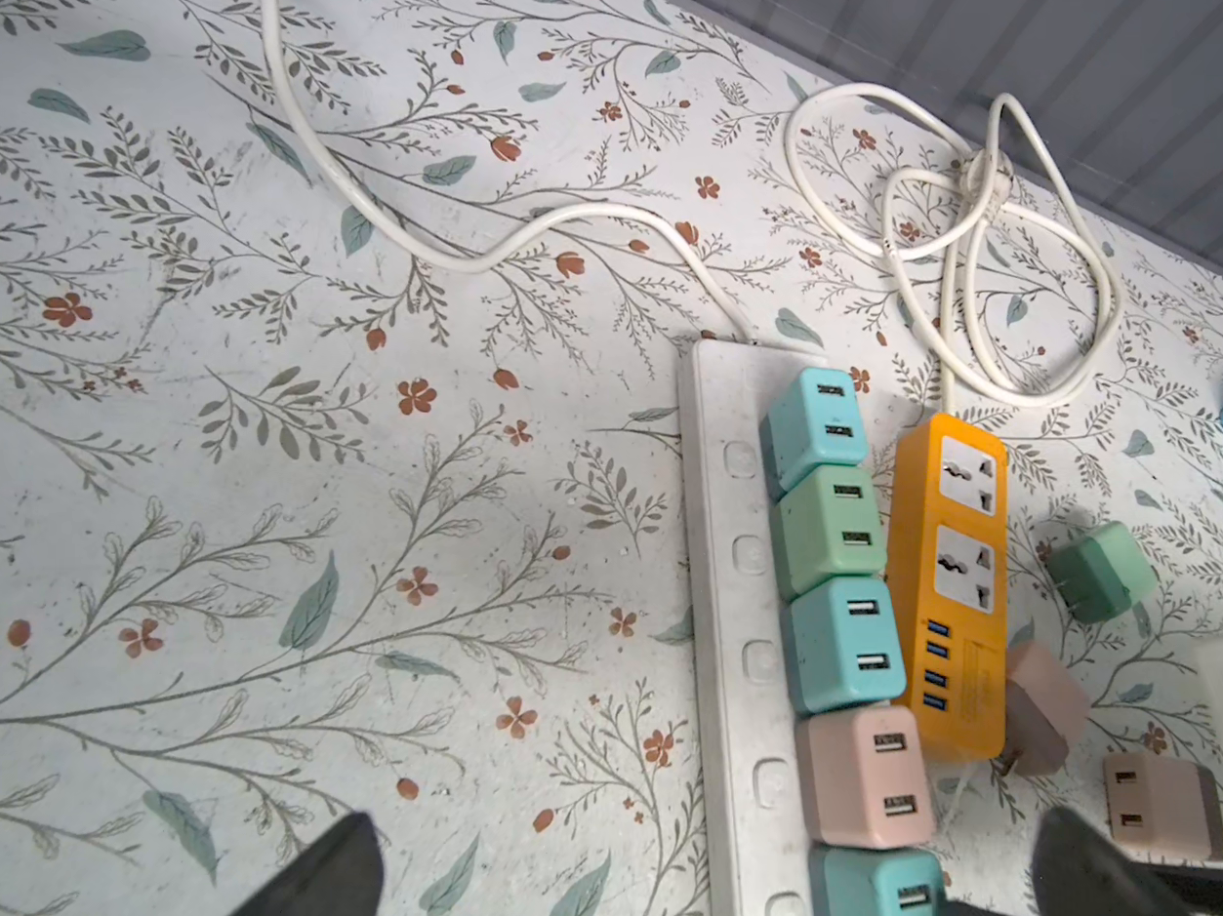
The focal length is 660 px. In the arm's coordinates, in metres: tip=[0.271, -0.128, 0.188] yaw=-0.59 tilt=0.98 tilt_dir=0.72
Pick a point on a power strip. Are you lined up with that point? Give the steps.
Power strip: pixel (729, 596)
Spot straight below the gripper: (538, 829)
Error right in the picture: about 0.066 m
Error up in the picture: about 0.080 m
Picture right, in the arm's axes = (cos(yaw), sin(yaw)) = (cos(-0.59), sin(-0.59)) = (0.831, -0.556)
Picture up, in the arm's axes = (-sin(yaw), cos(yaw)) = (0.556, 0.831)
Move = error right * picture right + error up * picture up = 0.066 * (0.831, -0.556) + 0.080 * (0.556, 0.831) = (0.099, 0.030) m
Target = tip + move = (0.271, -0.128) + (0.099, 0.030) = (0.370, -0.098) m
Distance to move = sqrt(0.099^2 + 0.030^2) = 0.103 m
Lined up (within 0.02 m)? 0.103 >= 0.02, so no
